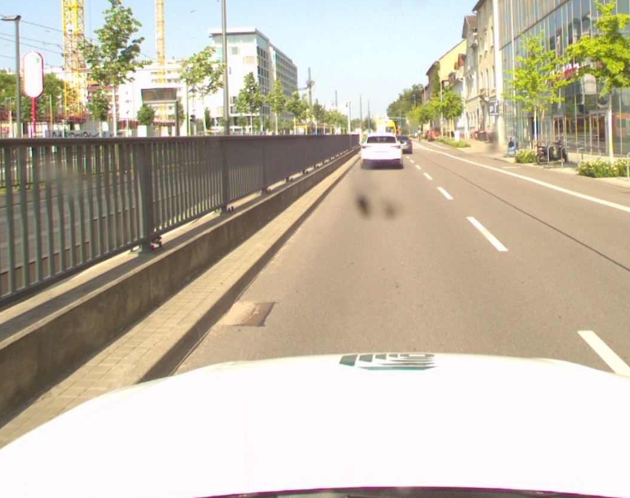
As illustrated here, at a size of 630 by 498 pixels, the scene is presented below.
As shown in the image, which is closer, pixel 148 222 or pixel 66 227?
pixel 66 227

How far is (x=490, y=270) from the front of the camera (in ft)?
20.7

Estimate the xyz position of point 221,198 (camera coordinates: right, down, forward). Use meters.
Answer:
(-1.17, -0.66, 7.63)

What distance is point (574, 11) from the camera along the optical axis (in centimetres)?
3085

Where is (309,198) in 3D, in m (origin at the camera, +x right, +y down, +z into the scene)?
(-0.08, -1.06, 12.38)

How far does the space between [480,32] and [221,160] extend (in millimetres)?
60307

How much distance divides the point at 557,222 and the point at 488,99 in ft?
172

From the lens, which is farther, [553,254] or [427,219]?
[427,219]

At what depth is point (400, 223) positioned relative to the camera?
9.73 metres

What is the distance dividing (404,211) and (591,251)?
4.51 m

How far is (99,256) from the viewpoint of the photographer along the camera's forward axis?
14.8ft

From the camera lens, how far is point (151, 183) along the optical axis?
5.42 metres

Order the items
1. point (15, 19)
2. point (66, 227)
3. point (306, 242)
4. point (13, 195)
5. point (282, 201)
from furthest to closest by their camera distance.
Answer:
point (15, 19), point (282, 201), point (306, 242), point (66, 227), point (13, 195)

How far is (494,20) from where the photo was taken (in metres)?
52.1

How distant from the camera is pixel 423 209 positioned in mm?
11468

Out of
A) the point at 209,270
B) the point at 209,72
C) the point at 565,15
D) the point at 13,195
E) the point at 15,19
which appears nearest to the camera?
the point at 13,195

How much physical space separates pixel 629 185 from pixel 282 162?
9.75m

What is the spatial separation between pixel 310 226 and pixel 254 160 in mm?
1404

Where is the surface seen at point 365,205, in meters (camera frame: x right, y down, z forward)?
(1.09, -0.93, 12.44)

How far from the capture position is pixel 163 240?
5.58 metres

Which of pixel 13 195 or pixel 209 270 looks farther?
pixel 209 270

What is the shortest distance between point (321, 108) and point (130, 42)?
195 feet

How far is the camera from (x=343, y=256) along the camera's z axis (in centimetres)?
737
